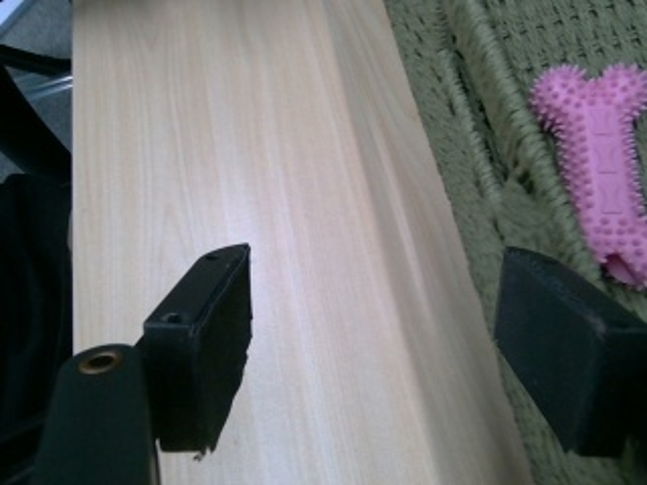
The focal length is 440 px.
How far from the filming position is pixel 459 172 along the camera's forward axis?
0.22 m

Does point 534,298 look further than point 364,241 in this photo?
No

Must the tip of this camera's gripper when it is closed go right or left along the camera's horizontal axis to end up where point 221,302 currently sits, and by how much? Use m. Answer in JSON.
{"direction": "left", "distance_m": 0.029}

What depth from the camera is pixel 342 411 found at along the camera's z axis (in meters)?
0.23

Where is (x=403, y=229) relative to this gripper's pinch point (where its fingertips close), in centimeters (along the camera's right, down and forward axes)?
(3.5, -1.4, 13.8)

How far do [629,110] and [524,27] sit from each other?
9.3 centimetres

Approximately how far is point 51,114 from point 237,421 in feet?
4.75

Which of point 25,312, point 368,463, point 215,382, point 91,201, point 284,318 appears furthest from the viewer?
point 25,312

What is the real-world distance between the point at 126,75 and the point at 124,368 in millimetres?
328

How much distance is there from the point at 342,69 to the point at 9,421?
0.35 m

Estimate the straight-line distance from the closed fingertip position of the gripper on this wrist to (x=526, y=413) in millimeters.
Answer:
134

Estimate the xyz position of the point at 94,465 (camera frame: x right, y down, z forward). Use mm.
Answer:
(-26, 25, 50)

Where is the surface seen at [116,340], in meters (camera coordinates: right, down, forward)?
(-0.126, 0.060, 0.269)

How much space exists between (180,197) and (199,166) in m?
0.02

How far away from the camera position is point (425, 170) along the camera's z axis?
259 millimetres

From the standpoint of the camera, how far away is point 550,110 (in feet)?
0.74

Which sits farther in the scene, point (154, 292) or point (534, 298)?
point (154, 292)

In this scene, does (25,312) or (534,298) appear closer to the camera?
(534,298)

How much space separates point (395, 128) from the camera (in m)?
0.27

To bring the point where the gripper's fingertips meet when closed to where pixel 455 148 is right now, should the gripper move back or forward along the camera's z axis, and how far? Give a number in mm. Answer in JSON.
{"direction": "forward", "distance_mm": 107}

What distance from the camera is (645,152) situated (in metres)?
0.23

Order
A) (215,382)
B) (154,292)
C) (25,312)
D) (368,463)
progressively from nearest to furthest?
(215,382), (368,463), (154,292), (25,312)

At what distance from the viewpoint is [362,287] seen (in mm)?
244

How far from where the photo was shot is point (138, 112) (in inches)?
12.59

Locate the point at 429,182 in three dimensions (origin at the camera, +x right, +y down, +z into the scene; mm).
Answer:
(62, -35, 256)

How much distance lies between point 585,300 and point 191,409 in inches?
2.69

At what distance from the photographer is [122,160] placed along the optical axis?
30.8 centimetres
